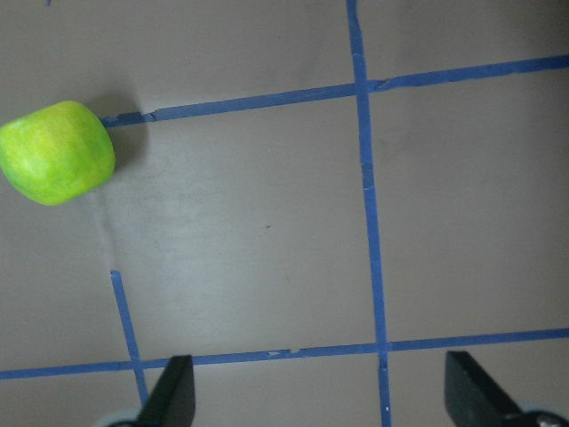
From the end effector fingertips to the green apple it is 0.25 m.
